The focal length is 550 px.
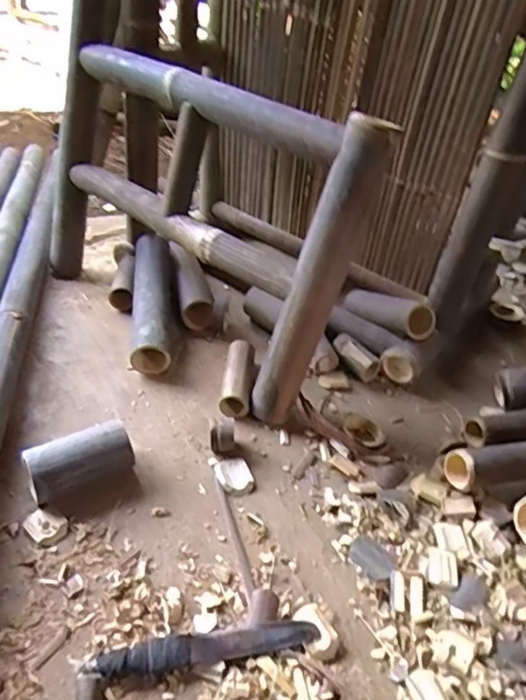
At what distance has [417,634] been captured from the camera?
0.691 meters

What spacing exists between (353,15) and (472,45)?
0.216 m

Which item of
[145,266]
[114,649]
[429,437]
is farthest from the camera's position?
[145,266]

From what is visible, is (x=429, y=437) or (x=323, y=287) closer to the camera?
(x=323, y=287)

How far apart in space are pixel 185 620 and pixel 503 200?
0.844m

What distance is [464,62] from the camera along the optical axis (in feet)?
2.797

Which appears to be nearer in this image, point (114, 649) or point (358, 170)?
point (114, 649)

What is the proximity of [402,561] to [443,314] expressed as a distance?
487 mm

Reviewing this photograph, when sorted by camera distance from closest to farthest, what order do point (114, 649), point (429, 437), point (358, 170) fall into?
point (114, 649) < point (358, 170) < point (429, 437)

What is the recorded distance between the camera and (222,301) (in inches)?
42.61

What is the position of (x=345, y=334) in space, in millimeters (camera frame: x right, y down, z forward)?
(161, -30, 1081)

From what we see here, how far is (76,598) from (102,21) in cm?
100.2

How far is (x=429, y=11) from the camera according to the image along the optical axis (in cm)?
85.2

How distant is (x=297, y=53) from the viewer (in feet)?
3.336

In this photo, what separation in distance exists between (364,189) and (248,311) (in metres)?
0.453

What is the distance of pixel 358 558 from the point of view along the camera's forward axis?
767mm

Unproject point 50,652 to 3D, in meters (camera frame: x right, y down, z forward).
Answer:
(-0.244, 0.348, 0.633)

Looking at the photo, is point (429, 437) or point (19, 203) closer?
point (429, 437)

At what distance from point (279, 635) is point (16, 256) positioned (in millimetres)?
925

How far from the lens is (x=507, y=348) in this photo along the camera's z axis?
1.175m

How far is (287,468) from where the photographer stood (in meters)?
0.876

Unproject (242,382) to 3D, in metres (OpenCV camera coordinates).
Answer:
(-0.035, 0.056, 0.948)

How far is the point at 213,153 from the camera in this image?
4.055ft
